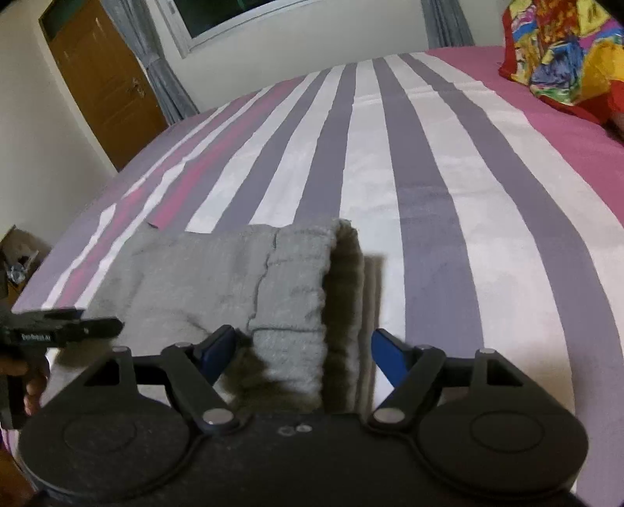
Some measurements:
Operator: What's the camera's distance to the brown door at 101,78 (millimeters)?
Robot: Approximately 1386 millimeters.
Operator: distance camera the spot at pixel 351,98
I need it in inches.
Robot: It's about 21.0 inches away.
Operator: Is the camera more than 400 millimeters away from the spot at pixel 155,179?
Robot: Yep
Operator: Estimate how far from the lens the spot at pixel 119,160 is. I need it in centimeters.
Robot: It's roughly 189.1 centimeters from the lens.
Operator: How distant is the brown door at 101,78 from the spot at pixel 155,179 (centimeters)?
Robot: That's roughly 179.4 centimeters.
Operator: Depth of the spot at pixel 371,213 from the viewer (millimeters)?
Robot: Its depth is about 255 millimeters.
